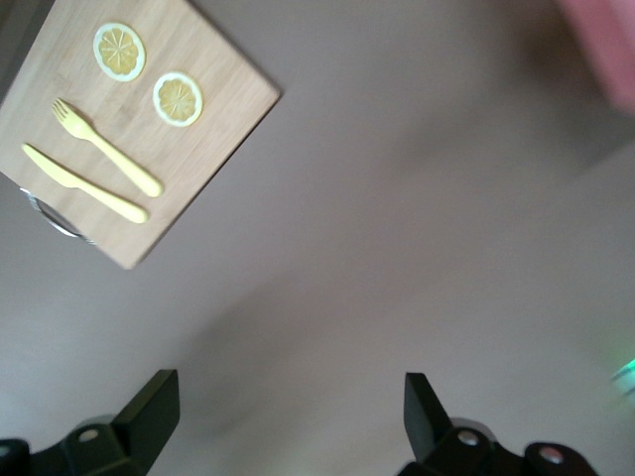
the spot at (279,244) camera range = 52.4 cm
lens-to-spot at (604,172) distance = 44.7 cm
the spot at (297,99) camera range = 44.5 cm
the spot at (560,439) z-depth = 62.5 cm
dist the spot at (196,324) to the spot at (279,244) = 19.6 cm
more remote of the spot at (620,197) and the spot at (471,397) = the spot at (471,397)
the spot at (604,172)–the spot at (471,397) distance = 37.6 cm
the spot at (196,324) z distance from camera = 59.3 cm
